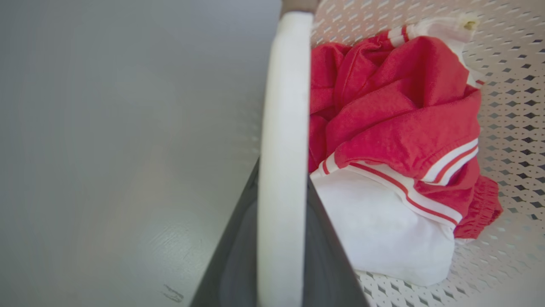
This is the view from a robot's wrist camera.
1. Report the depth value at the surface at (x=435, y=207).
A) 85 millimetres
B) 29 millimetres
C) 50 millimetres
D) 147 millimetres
D) 147 millimetres
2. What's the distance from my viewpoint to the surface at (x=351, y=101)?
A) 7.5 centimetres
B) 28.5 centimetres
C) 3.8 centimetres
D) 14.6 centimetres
D) 14.6 centimetres
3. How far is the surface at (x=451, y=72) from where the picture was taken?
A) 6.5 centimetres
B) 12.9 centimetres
B) 12.9 centimetres
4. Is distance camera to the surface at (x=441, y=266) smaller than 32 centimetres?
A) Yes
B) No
A) Yes
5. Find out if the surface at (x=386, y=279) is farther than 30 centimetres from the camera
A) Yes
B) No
B) No
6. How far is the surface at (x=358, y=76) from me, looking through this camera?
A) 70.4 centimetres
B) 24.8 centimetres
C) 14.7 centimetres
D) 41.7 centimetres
C) 14.7 centimetres
